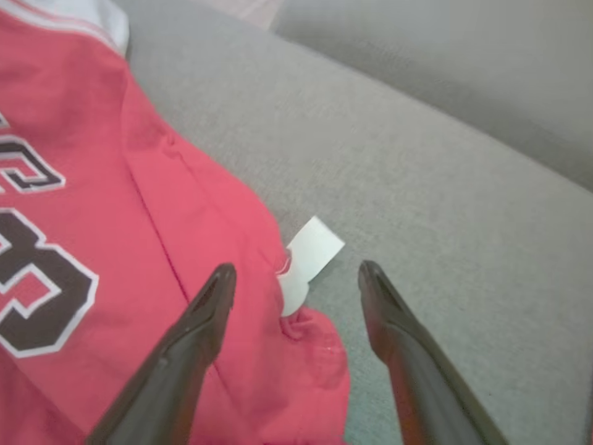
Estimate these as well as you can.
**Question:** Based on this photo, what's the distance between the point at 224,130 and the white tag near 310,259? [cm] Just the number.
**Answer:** 13.2

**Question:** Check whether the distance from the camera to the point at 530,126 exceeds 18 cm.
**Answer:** yep

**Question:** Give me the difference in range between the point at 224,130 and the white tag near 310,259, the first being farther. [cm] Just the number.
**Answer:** 6.3

